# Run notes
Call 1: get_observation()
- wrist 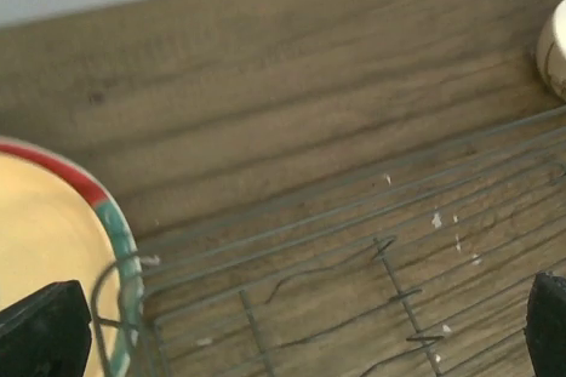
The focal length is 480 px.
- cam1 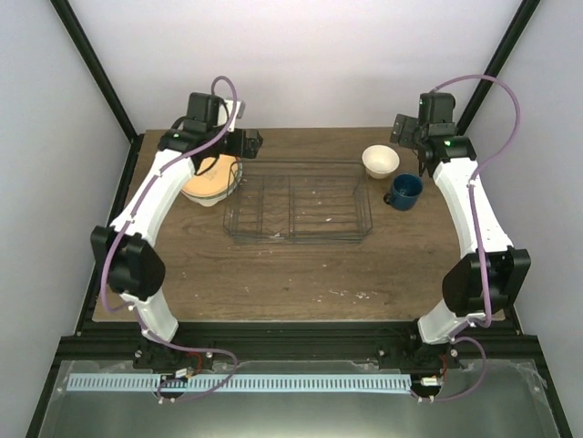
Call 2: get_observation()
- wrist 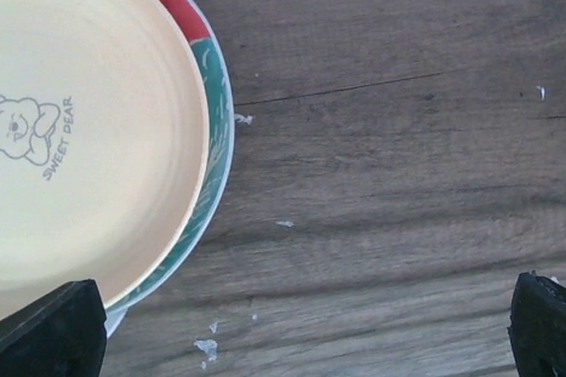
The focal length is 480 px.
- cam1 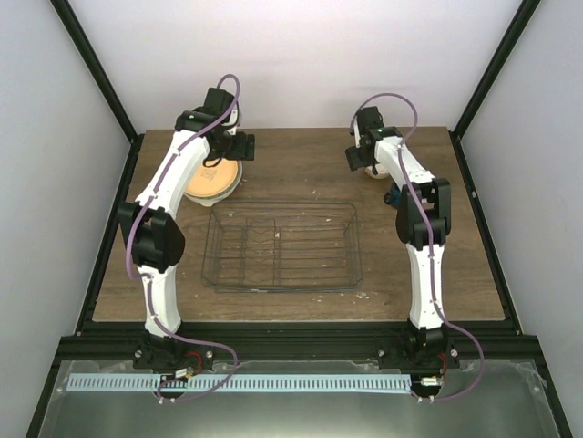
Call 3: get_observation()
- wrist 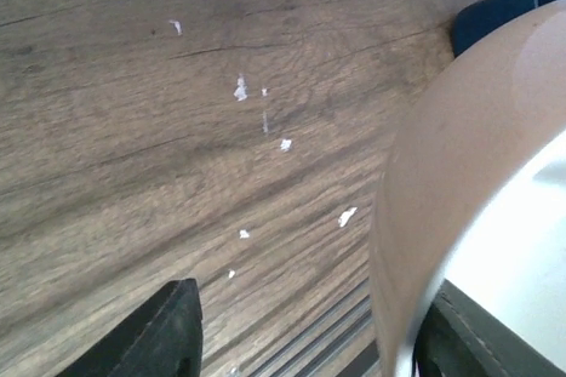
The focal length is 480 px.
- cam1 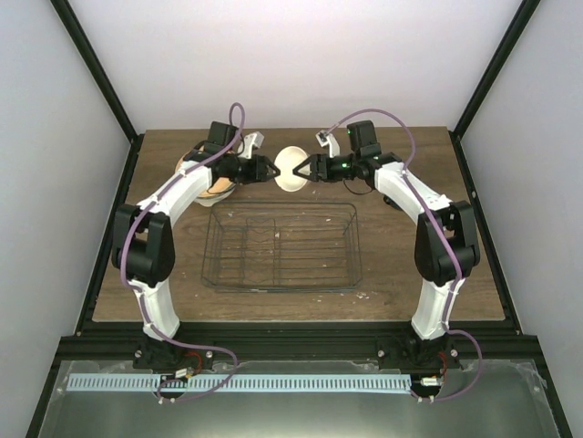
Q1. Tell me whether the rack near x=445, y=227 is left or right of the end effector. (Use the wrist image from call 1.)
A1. right

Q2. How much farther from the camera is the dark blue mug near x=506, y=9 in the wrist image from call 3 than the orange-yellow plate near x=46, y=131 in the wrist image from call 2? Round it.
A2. 0.15 meters

